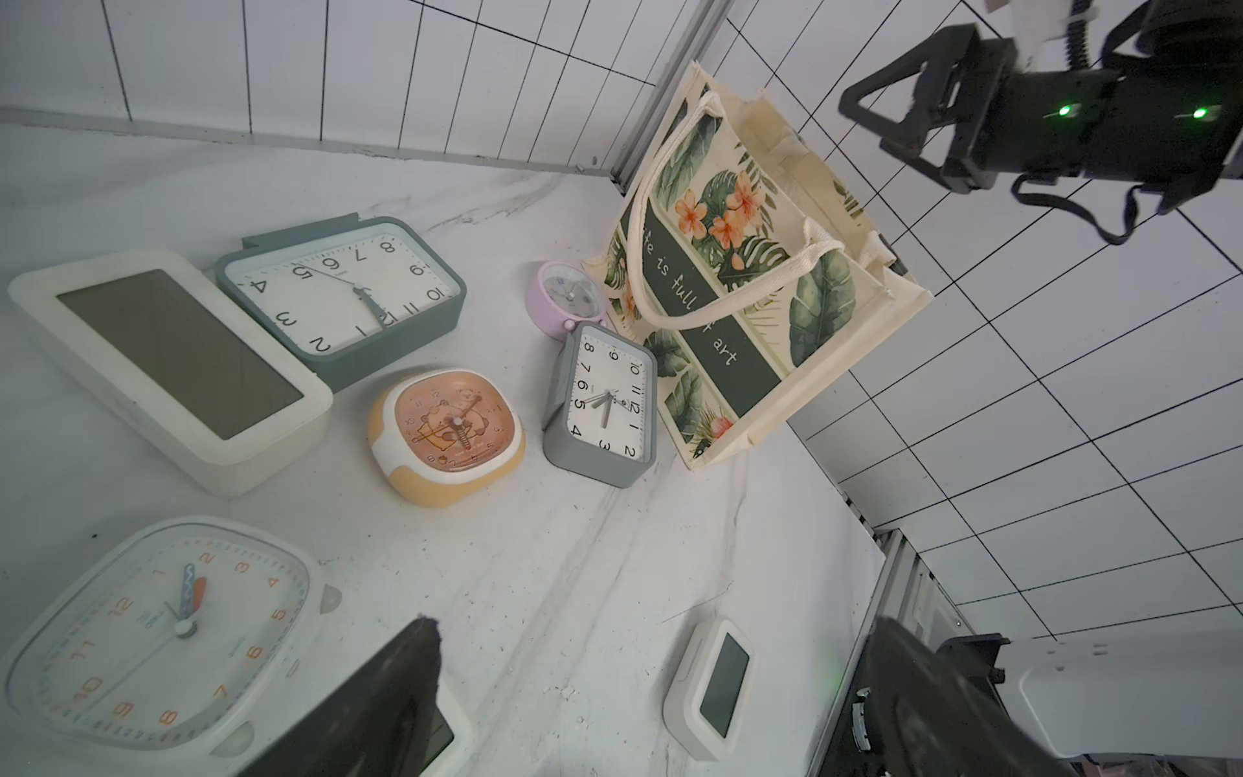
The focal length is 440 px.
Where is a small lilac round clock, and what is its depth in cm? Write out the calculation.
Location: (563, 295)
Edges: (528, 310), (598, 287)
Apparent size = √((598 - 528)² + (310 - 287)²) = 74 px
Physical size ≈ 8.5 cm
Distance = focal length · physical size / apparent size = 440 · 8.5 / 74 = 50.5 cm
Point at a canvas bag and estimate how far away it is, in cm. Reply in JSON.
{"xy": [753, 276], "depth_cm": 38.8}
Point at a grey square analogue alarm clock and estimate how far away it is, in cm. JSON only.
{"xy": [343, 284], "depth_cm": 33.4}
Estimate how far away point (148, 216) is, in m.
0.312
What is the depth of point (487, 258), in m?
0.478
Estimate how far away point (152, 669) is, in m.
0.191
